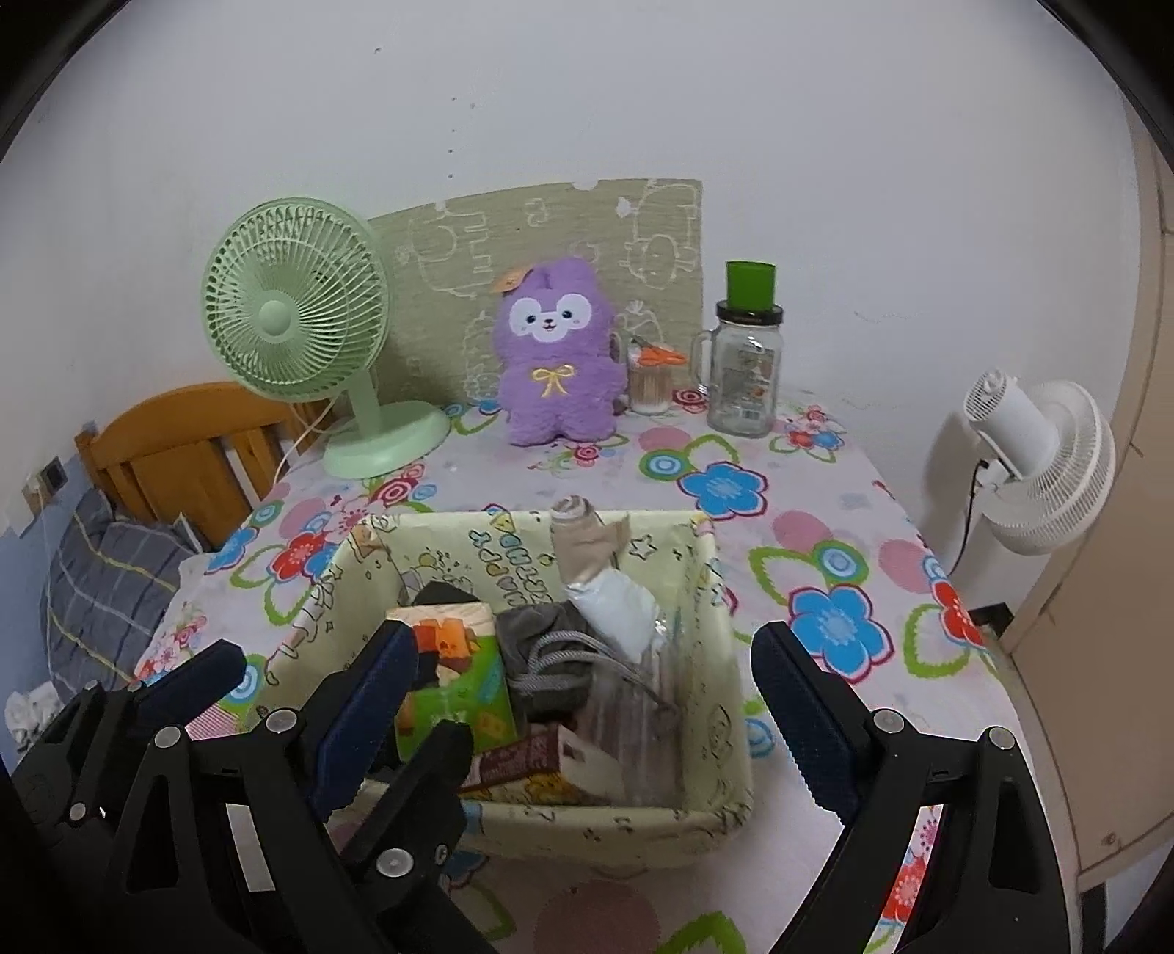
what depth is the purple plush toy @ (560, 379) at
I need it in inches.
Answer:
Around 18.2 inches.
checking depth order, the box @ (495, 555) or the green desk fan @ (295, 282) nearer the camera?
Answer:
the box
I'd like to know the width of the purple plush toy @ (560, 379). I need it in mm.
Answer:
Looks like 123 millimetres.
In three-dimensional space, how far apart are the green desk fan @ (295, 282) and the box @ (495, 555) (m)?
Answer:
Roughly 0.317 metres in a straight line.
